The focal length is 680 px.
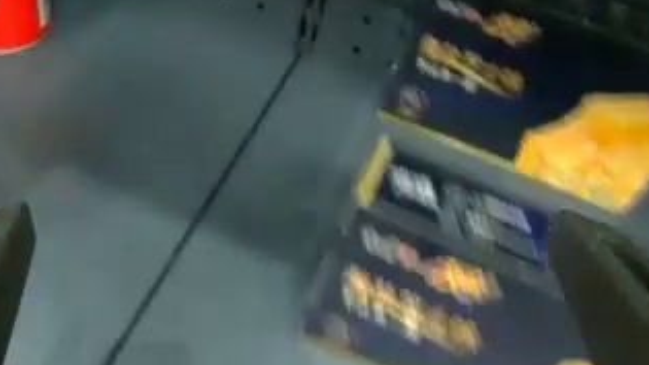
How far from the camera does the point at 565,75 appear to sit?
0.387 m

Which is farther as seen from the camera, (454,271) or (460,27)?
(460,27)

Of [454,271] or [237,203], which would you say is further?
[237,203]

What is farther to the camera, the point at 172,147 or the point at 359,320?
the point at 172,147

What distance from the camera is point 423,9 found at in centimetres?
37.7

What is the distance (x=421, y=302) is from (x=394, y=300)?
0.037 ft

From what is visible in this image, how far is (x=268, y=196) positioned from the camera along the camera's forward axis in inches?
14.66

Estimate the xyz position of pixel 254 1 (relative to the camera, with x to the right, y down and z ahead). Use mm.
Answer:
(-46, -116, 445)

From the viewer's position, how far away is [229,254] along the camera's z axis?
13.59 inches

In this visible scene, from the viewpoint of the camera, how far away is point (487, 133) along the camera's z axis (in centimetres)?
42.2

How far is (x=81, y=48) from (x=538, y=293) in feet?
1.012

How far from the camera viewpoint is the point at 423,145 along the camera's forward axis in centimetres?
42.1

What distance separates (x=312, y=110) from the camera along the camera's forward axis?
0.418 metres

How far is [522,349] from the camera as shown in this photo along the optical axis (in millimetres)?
284

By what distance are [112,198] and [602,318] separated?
28.8 centimetres

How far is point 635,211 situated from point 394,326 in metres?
0.231

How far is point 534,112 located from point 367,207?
0.190m

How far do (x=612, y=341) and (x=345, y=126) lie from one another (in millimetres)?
314

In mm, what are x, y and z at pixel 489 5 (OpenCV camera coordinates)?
(84, -90, 369)

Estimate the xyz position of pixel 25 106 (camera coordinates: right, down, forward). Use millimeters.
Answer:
(-173, -44, 379)

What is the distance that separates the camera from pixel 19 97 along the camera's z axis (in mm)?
383

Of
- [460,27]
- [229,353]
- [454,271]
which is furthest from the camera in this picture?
[460,27]

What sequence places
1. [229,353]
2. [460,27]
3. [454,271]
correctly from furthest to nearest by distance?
[460,27] > [229,353] > [454,271]
